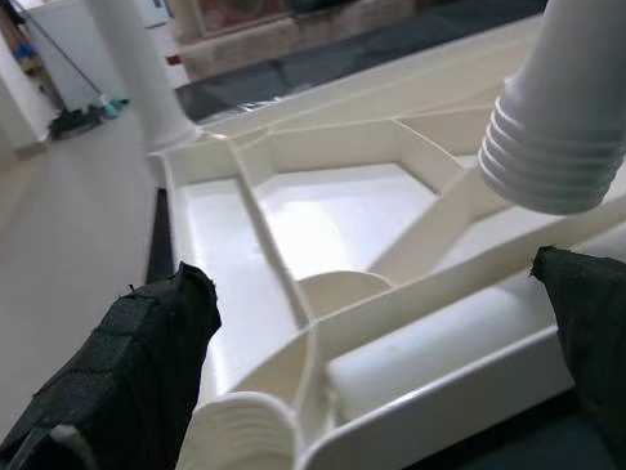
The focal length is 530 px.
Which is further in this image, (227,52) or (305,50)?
(227,52)

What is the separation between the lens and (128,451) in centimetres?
7.0

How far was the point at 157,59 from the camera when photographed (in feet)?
1.404

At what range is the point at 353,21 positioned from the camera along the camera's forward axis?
1058mm

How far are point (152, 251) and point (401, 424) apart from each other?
262 millimetres

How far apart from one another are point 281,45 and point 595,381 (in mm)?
1061

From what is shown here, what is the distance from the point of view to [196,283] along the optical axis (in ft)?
0.328

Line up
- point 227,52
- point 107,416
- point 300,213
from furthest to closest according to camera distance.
point 227,52 > point 300,213 > point 107,416

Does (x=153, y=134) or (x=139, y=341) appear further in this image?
(x=153, y=134)

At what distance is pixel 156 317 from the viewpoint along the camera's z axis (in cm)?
8.1

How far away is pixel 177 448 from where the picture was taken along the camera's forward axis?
0.085 m

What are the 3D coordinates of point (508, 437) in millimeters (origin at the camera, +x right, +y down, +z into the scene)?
(70, 73, 185)

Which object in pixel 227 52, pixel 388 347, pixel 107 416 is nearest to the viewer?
pixel 107 416

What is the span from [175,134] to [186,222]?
0.110 metres

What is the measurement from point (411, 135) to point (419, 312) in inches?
7.02

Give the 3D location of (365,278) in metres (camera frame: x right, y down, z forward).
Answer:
(0.022, 0.019, 0.221)

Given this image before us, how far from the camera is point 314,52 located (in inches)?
29.76

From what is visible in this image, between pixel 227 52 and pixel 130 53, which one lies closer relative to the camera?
pixel 130 53

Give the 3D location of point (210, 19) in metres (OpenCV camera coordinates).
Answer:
(-0.204, -0.431, 1.050)

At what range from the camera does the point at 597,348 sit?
8.0cm

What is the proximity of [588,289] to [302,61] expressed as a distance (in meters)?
0.697

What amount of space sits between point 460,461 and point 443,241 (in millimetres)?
110

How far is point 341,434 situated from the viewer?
15.5 centimetres
